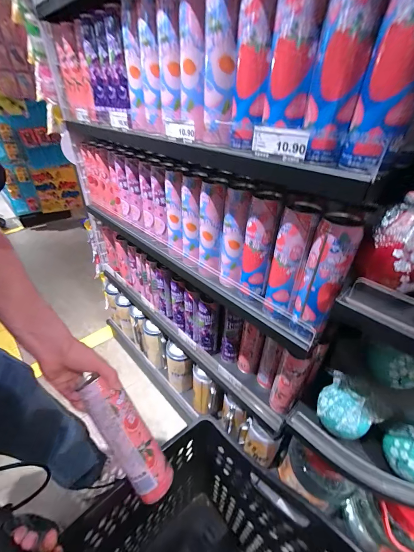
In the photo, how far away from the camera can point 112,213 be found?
957mm

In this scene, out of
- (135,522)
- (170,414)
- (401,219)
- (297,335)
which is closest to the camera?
(401,219)

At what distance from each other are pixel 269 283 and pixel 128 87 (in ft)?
1.899

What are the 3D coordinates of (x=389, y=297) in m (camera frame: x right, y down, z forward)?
(0.255, 0.030, 0.348)

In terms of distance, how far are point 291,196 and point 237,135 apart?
0.472 ft

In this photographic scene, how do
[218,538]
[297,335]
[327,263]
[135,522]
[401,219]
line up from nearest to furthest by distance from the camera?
[401,219], [327,263], [297,335], [135,522], [218,538]

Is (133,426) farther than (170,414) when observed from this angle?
No

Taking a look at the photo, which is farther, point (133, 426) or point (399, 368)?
point (399, 368)

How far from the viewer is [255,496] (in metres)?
0.551

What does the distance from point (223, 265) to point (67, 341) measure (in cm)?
34.8

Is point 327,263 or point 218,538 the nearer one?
point 327,263

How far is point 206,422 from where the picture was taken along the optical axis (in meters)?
0.601

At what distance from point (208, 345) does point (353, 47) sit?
2.386 ft

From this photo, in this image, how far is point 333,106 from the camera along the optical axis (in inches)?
11.97

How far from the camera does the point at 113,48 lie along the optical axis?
23.52 inches

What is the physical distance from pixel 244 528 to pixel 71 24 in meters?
1.476

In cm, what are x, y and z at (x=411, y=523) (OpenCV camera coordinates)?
(45.1, 54.8, 55.0)

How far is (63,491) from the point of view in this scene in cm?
84.9

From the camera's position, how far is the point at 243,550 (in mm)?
713

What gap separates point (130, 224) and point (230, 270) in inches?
18.55

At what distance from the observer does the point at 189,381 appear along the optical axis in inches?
39.50

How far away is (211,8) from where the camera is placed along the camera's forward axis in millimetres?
376

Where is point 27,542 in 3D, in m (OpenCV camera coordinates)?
(-0.220, 0.327, 0.304)
